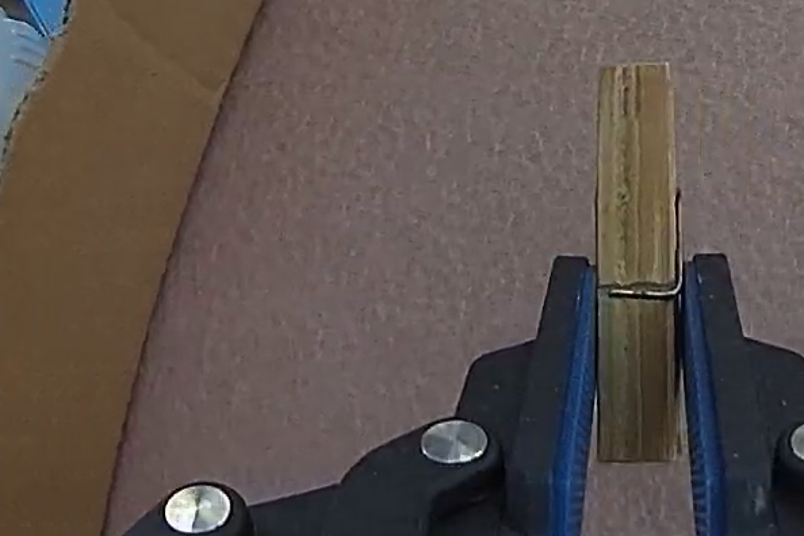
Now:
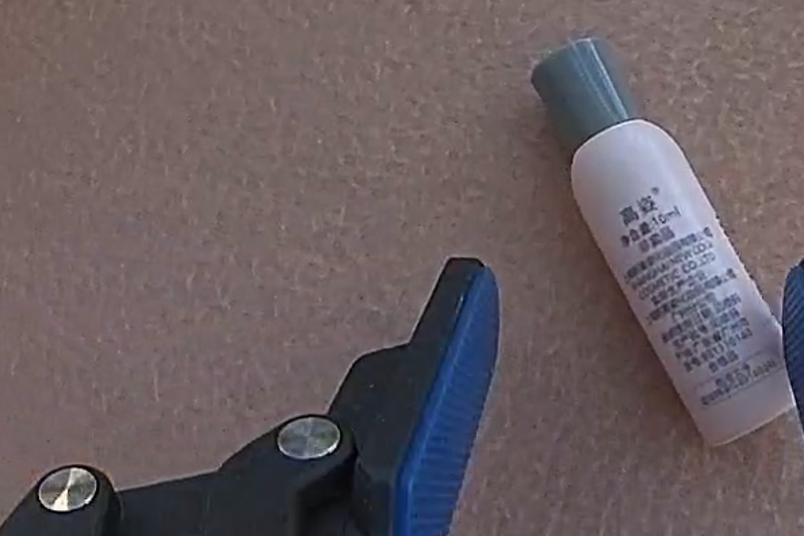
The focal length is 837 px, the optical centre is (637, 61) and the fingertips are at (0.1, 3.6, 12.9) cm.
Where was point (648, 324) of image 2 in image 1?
out of view
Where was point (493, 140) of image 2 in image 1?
out of view
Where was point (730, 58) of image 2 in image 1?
out of view
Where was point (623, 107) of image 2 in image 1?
out of view
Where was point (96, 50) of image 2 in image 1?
[441, 179]
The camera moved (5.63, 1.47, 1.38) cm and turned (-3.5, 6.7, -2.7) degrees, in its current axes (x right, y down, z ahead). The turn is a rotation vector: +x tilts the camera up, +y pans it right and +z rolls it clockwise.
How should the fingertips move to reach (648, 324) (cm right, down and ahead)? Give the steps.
Same point in image 1: out of view, so can't triangulate
Estimated depth ~ 12.7 cm
Right of the camera = (x - centre x) * depth / focal length = (648 - 637) * 12.7 / 837 = 0.2 cm
Down from the camera = (y - centre y) * depth / focal length = (324 - 61) * 12.7 / 837 = 4.0 cm
From the fingertips = (right, down, depth) - fingertips = (0.2, 4.0, 12.7) - (0.1, 3.6, 12.9) = (0.1, 0.4, -0.2) cm
Between the fingers? yes
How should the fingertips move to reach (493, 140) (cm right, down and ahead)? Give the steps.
Same point in image 1: out of view, so can't triangulate
Estimated depth ~ 15.3 cm
Right of the camera = (x - centre x) * depth / focal length = (493 - 637) * 15.3 / 837 = -2.6 cm
Down from the camera = (y - centre y) * depth / focal length = (140 - 61) * 15.3 / 837 = 1.4 cm
From the fingertips = (right, down, depth) - fingertips = (-2.6, 1.4, 15.3) - (0.1, 3.6, 12.9) = (-2.7, -2.2, 2.4) cm
Between the fingers? no
